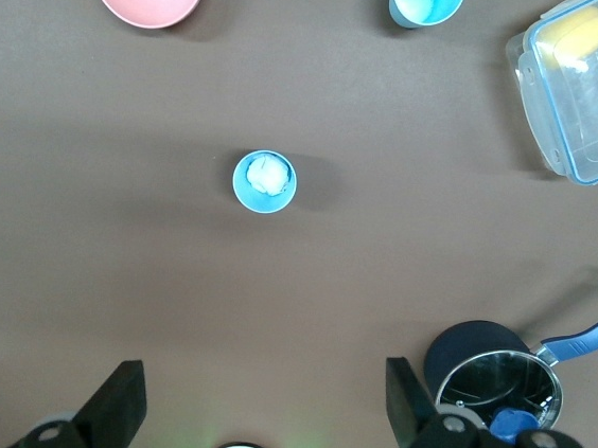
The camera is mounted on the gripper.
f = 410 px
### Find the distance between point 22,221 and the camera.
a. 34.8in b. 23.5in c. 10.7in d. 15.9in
b

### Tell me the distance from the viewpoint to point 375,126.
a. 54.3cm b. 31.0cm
a

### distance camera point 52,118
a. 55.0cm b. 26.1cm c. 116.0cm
a

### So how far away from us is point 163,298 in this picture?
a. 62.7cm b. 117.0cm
a

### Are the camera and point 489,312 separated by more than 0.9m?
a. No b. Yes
a

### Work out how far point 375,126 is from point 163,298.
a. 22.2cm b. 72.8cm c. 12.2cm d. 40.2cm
d

